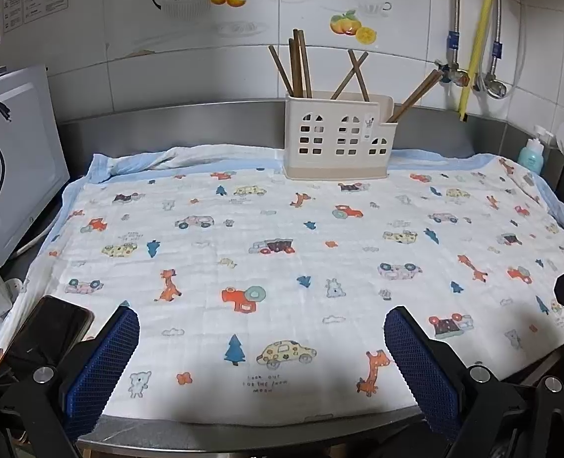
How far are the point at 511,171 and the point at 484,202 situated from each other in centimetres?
20.5

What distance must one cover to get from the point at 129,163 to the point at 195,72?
216 millimetres

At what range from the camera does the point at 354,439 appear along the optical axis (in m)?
0.202

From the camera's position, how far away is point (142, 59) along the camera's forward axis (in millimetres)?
466

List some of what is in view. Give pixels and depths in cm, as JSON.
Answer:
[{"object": "table", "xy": [208, 435], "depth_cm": 19.1}]

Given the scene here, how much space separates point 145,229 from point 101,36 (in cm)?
39.4

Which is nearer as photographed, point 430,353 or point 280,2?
point 430,353

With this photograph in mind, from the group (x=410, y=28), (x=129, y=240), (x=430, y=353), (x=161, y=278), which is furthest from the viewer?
(x=410, y=28)

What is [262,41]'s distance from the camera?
49.1cm

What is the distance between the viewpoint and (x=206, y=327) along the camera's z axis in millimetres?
271

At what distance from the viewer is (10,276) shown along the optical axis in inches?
11.66

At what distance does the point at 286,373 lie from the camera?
0.778ft

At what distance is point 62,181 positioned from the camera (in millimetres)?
464

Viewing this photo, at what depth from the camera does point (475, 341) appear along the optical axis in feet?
0.839

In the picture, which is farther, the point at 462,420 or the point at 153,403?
the point at 153,403

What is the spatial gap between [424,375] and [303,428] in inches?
6.49

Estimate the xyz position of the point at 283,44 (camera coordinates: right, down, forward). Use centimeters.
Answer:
(0.8, -34.6, 50.2)

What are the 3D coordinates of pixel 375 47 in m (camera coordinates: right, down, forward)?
(0.196, -0.366, 0.525)
